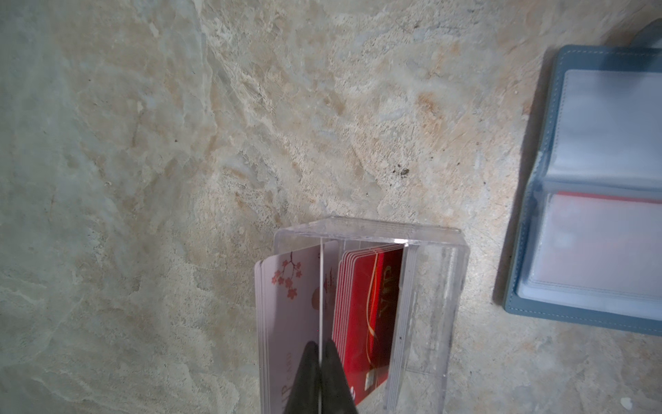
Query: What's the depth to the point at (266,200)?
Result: 7.1 inches
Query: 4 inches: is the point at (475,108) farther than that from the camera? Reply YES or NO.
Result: YES
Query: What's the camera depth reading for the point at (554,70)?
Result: 5.5 inches
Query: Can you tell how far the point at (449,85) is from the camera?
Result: 6.0 inches
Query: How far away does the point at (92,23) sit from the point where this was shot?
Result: 7.2 inches
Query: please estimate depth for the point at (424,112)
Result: 6.2 inches
